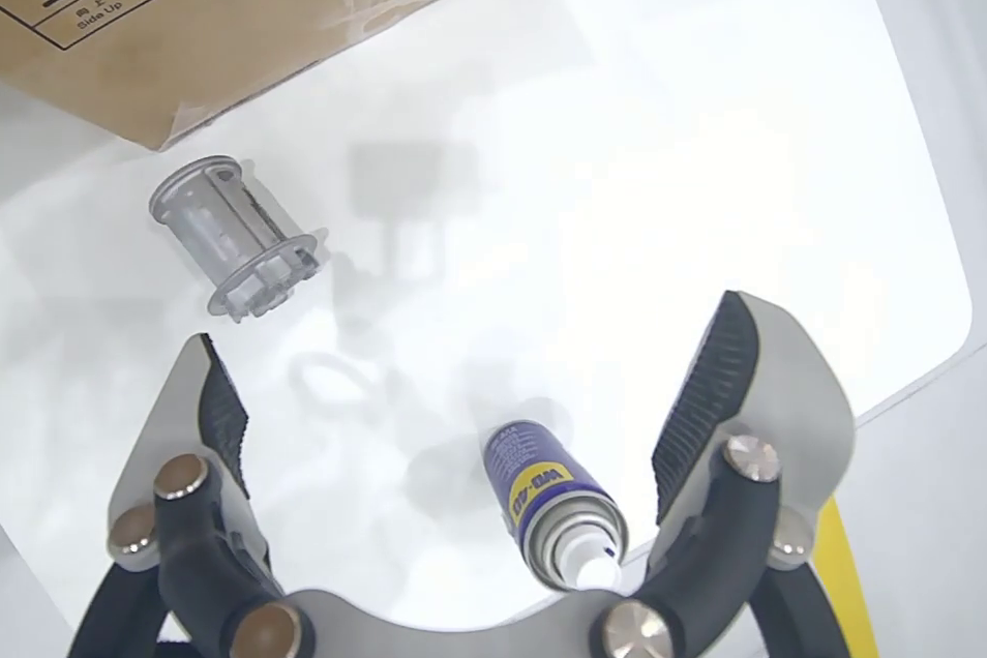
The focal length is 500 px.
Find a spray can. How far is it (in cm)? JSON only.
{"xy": [568, 527], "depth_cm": 19.2}
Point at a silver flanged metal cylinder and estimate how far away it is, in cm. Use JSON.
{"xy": [205, 204], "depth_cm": 21.7}
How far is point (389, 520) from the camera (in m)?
0.283
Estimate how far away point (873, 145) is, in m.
0.305
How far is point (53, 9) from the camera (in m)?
0.130
